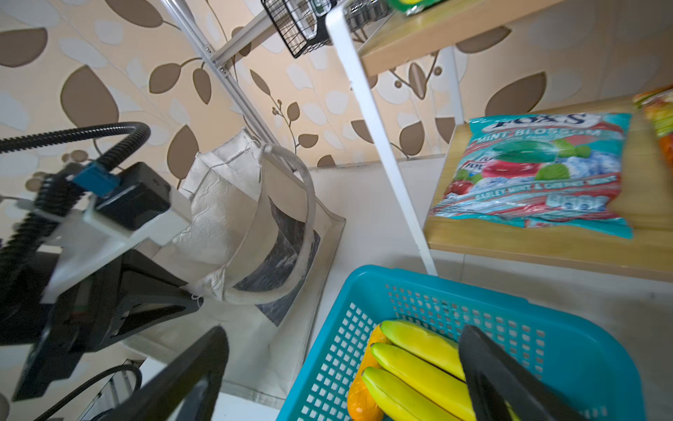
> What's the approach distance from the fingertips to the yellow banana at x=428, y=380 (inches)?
3.4
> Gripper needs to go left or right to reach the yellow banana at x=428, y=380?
right
